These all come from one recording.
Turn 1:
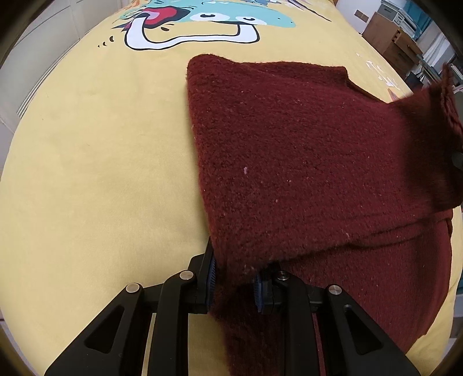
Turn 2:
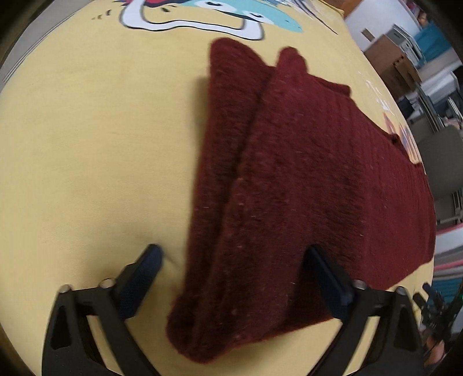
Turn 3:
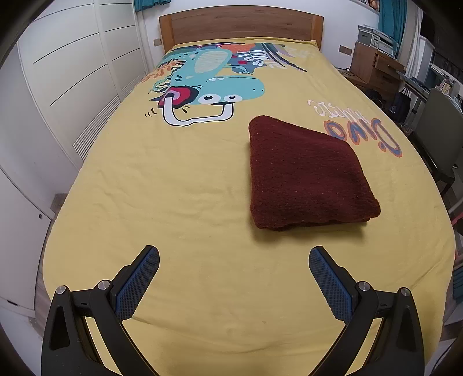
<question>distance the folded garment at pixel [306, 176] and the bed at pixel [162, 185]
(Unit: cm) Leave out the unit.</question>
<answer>29.8</answer>
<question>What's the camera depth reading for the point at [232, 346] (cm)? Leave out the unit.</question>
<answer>20.6</answer>
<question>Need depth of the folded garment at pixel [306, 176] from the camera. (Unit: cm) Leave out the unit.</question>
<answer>29.2</answer>
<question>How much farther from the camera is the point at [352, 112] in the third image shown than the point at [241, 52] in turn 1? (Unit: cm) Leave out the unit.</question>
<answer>37.4</answer>
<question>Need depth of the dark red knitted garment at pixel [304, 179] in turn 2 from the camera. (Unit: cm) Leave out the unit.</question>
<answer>10.8</answer>
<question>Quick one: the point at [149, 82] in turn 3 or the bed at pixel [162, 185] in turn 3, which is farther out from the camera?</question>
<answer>point at [149, 82] in turn 3</answer>
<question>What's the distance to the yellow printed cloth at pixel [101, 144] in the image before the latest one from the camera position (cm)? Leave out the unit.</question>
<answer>8.8</answer>
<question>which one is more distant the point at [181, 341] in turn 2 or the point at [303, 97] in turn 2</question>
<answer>point at [303, 97] in turn 2</answer>
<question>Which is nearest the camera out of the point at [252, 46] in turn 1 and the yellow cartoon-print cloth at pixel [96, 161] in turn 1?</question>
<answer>yellow cartoon-print cloth at pixel [96, 161] in turn 1</answer>
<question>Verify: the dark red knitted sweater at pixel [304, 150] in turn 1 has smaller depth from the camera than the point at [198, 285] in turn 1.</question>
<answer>no</answer>
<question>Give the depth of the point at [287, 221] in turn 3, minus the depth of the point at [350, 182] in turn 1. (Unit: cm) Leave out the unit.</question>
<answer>15.5</answer>
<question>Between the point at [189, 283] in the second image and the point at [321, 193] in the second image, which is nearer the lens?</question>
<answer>point at [189, 283] in the second image</answer>
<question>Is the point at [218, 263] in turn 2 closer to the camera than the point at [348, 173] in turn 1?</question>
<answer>yes</answer>
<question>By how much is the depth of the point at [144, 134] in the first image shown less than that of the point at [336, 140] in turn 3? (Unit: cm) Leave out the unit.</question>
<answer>21.1</answer>
